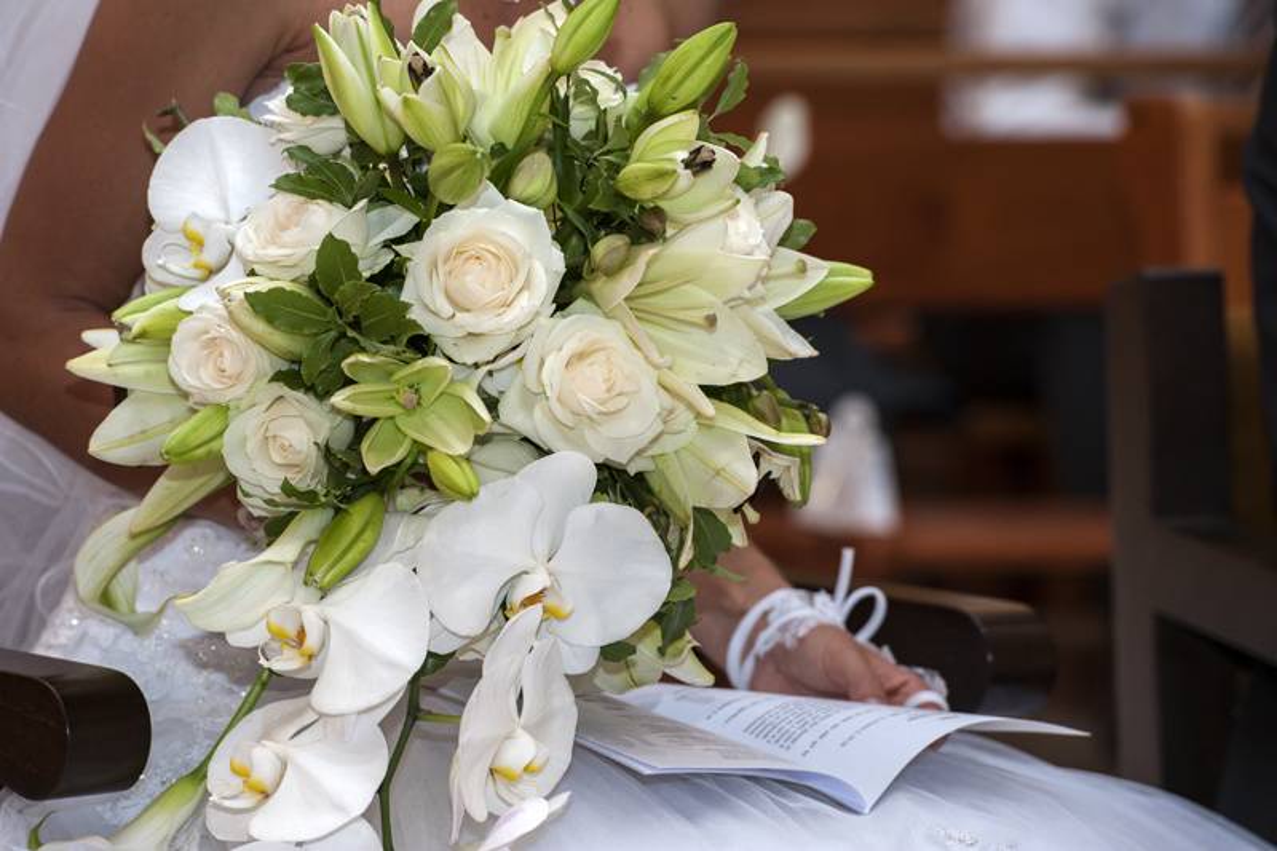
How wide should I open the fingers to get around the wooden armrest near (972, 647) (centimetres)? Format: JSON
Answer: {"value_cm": 6}
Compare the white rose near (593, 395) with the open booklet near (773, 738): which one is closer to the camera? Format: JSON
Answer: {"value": "white rose"}
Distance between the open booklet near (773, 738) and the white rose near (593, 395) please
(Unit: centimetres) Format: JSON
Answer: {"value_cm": 24}
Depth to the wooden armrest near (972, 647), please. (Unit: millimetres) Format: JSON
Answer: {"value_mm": 1430}
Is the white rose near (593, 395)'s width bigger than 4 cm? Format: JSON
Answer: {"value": true}
